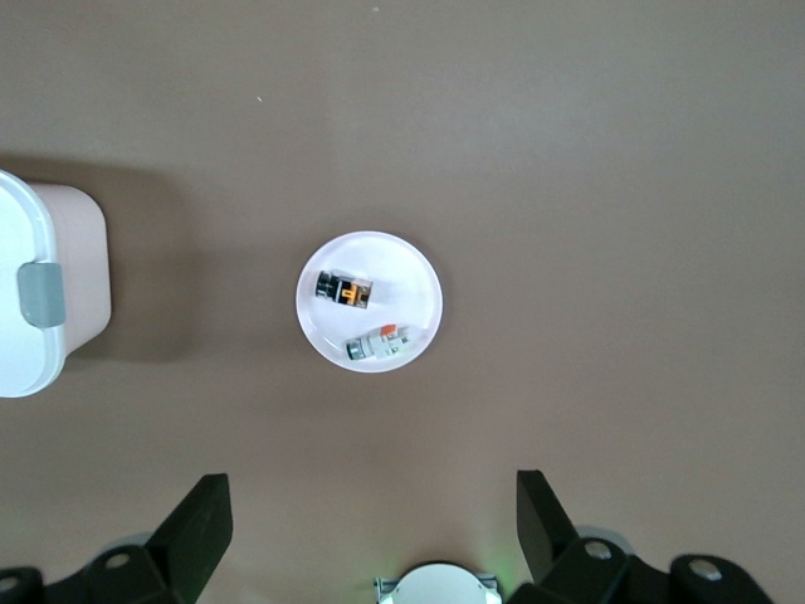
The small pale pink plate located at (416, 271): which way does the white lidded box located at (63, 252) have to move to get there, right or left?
right

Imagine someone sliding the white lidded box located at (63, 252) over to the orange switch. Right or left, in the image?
right

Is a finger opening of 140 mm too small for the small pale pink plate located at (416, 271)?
yep

